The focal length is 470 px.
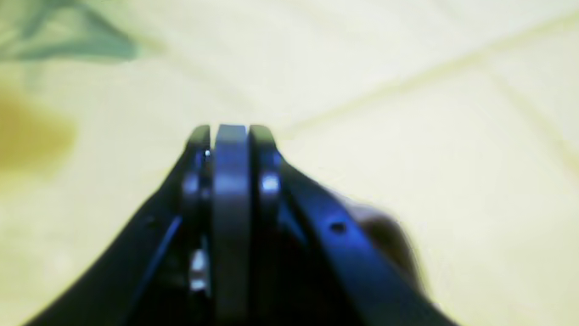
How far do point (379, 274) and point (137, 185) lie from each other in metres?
0.23

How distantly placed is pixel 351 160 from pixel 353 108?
4.2 cm

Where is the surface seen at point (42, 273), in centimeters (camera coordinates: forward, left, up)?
(24.2, 13.7, -6.1)

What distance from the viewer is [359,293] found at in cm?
6.8

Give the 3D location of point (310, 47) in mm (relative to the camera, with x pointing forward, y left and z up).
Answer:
(350, -14, 85)

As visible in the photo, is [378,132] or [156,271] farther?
[378,132]

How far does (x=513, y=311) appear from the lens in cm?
27.3

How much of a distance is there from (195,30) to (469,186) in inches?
8.61

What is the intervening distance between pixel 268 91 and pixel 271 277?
9.53 inches

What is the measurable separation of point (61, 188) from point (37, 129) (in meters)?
0.05

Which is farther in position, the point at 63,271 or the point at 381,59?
the point at 381,59

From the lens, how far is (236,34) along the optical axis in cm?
34.6

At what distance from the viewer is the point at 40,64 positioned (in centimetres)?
31.1

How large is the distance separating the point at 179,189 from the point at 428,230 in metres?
0.23

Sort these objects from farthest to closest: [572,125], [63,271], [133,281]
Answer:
[572,125], [63,271], [133,281]

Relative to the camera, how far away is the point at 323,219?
3.40 inches

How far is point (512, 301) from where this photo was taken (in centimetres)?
27.6

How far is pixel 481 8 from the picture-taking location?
0.39 metres

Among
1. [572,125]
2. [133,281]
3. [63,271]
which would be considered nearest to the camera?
[133,281]

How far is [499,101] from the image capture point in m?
0.35

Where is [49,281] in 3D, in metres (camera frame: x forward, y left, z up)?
(0.241, 0.132, -0.065)

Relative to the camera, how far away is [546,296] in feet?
0.92
